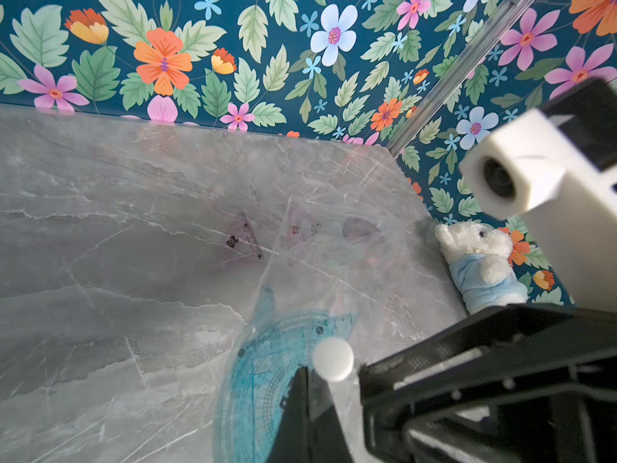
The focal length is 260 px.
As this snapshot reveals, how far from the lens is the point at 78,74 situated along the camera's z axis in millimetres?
339

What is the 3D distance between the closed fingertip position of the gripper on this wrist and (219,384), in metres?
0.214

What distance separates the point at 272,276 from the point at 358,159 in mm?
382

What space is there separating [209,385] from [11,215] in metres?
0.249

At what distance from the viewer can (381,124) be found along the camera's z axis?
67.2cm

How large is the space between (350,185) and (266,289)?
30.1 cm

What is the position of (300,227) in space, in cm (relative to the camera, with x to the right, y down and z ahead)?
(-1.3, -0.5, 42.3)

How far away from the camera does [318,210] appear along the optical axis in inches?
18.26

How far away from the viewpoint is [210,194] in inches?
14.86

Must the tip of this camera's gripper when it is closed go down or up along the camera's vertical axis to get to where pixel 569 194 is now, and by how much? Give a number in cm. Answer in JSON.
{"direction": "up", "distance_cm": 6.3}

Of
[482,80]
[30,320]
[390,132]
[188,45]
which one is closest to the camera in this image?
[30,320]

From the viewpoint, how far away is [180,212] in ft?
1.125

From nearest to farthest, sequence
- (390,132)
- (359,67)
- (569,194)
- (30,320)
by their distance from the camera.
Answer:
(569,194) → (30,320) → (359,67) → (390,132)

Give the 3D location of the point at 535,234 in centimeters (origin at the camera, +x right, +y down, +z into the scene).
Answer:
(10.2, 0.1, 11.3)

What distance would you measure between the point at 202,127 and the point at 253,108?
98 millimetres

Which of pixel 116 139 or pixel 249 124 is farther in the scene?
pixel 249 124

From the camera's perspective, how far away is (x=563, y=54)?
466 mm

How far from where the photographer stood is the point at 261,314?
0.320m

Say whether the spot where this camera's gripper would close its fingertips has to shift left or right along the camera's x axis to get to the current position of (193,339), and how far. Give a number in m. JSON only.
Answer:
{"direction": "left", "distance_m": 0.123}

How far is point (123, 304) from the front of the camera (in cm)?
26.3

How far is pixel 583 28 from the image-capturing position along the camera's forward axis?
17.30 inches

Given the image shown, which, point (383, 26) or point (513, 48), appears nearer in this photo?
point (383, 26)

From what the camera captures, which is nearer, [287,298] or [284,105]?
[287,298]

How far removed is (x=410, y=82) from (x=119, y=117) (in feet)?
1.883

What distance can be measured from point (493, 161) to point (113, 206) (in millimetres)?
365

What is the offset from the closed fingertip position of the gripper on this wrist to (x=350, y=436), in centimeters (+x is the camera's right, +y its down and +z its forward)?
(4.4, 16.0, 18.6)

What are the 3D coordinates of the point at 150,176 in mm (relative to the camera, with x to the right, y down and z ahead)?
(-210, -69, 351)
